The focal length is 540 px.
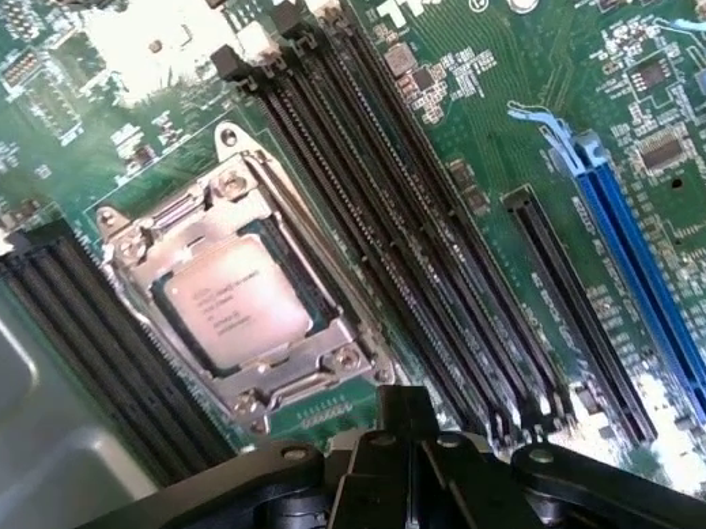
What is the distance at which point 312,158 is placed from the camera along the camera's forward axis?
0.158 metres

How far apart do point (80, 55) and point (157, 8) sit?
0.031 metres

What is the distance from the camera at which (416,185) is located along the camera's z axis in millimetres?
158

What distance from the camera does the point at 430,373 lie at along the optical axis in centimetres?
17.6

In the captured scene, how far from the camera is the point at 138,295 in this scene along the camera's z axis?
0.192 meters

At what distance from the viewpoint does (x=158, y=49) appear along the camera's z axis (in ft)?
0.527

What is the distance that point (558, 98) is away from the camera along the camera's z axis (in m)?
0.144

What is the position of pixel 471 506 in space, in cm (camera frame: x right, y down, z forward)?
(1.8, 3.8, 8.4)

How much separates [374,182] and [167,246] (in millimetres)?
72

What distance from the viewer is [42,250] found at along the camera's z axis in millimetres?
189

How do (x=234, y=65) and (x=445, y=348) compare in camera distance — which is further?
(x=445, y=348)

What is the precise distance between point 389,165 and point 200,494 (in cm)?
10.1

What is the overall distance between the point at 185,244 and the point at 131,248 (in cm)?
2.2

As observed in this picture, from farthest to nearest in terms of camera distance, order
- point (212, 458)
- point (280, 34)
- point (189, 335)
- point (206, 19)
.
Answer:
point (212, 458)
point (189, 335)
point (206, 19)
point (280, 34)

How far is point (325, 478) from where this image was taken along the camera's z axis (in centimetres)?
10.6

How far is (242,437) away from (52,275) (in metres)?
0.093

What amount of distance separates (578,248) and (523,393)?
5.1 centimetres

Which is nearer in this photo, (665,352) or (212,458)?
(665,352)

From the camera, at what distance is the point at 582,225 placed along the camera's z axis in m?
0.155

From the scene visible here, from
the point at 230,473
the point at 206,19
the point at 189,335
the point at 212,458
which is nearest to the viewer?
the point at 230,473

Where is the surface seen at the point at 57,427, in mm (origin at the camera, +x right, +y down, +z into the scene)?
(-114, 63, 208)

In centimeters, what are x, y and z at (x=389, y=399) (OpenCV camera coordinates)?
(1.0, 3.5, 14.0)

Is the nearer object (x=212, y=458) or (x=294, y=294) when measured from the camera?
(x=294, y=294)
